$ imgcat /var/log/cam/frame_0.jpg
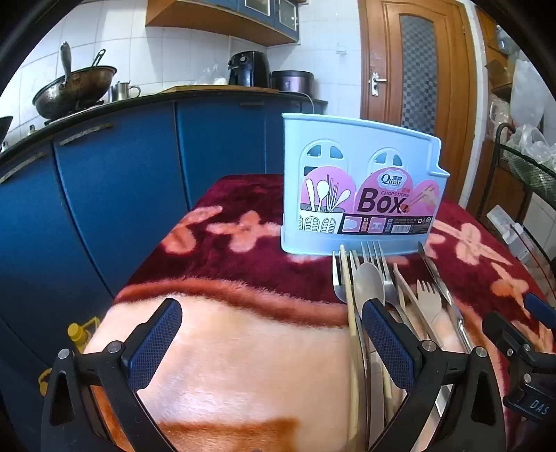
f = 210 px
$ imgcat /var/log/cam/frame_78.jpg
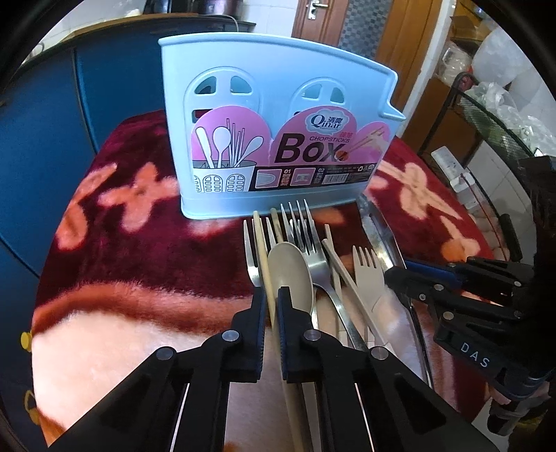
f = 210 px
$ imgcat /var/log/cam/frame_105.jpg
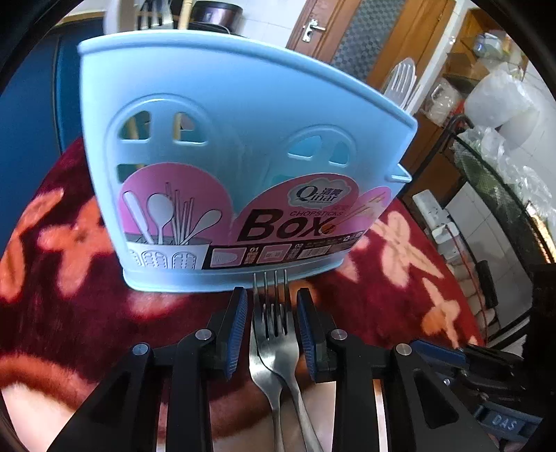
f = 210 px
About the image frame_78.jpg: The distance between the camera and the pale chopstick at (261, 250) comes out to 142 millimetres.
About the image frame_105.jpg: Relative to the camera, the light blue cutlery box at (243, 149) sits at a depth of 69 millimetres.
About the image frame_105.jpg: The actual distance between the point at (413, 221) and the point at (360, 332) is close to 278 millimetres.
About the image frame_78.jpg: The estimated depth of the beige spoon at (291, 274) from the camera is 132 millimetres.
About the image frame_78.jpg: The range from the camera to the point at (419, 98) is 935 millimetres.
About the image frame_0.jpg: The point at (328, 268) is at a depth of 205 millimetres.
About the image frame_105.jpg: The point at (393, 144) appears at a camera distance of 87 millimetres.
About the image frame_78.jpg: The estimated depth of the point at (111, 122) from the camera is 426 millimetres.
